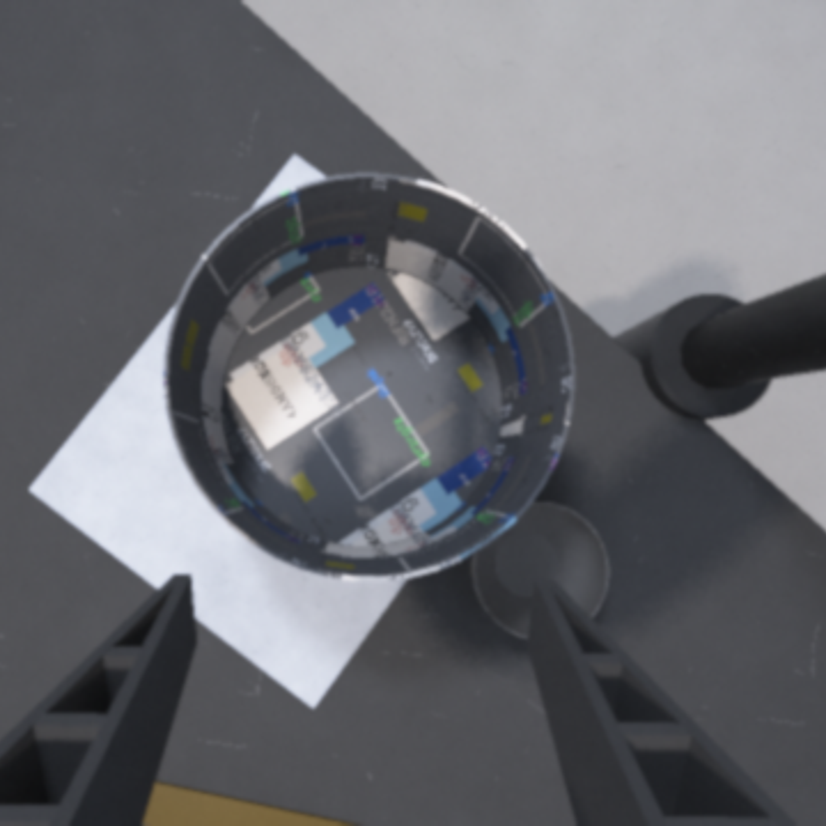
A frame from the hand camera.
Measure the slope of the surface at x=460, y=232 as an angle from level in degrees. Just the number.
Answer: 90
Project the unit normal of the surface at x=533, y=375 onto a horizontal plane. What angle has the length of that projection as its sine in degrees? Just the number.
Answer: 89
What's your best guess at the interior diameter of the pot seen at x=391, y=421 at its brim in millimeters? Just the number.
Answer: 205
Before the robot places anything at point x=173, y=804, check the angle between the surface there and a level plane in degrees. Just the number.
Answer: 0
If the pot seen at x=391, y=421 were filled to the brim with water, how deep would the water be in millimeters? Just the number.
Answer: 149
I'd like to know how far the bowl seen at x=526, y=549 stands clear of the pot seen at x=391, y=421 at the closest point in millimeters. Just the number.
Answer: 15
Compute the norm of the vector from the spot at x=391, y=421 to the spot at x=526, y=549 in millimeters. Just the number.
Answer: 133
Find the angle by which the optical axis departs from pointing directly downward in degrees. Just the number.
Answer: 8
